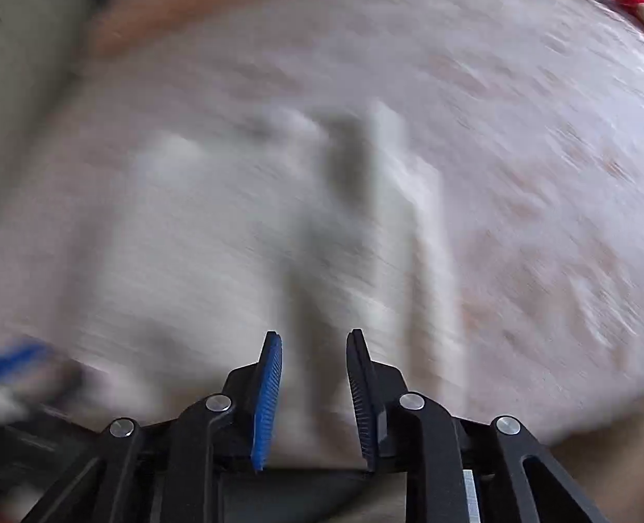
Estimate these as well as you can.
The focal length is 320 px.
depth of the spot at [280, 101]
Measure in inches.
13.5
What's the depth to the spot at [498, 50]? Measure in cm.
32.5
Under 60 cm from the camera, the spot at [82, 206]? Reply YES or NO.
YES
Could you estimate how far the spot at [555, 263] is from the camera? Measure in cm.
19.1
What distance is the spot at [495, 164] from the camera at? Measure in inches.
9.5
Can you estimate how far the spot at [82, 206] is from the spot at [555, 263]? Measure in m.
0.545
